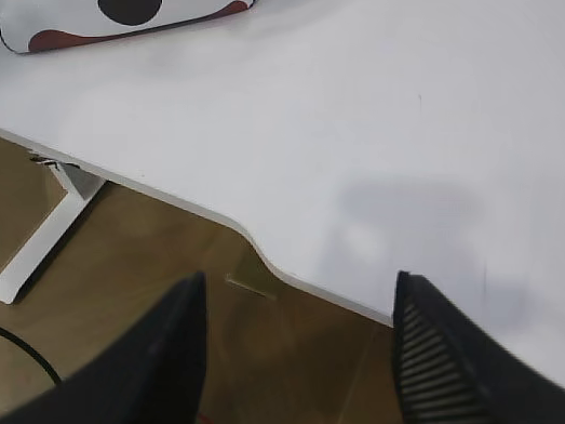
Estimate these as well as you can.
Depth of the white table leg located at (45, 232) from the viewer in millimetres? I'd say 1295 mm.
From this vantage point, how far off is point (460, 54) in millimetres? That's 478 mm.
I'd like to know which is nearer the camera: point (429, 343) or point (405, 138). Point (429, 343) is closer to the camera.
Give me the range from the camera to point (351, 242). Give it in millimetres. Roughly 383 mm from the viewpoint.
Measure the white table leg located at (45, 232) to point (460, 54), straight line. Give it in millimetres. Close to 1109 mm.
